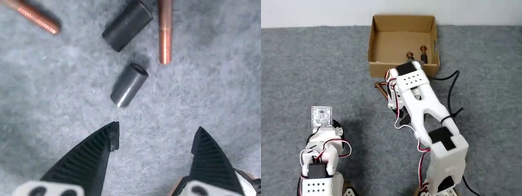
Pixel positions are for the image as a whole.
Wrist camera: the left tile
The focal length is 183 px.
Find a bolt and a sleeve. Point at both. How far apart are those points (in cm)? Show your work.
Bolt: pixel (165, 30), depth: about 13.2 cm
Sleeve: pixel (129, 84), depth: about 14.5 cm
Difference in the image plane: about 4.6 cm
Depth difference = 14.5 - 13.2 = 1.3 cm
Distance = sqrt(difference in the image plane^2 + depth difference^2) = sqrt(4.6^2 + 1.3^2) = 4.8 cm
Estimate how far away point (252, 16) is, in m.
0.14
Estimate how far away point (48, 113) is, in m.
0.17
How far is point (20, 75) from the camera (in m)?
0.15
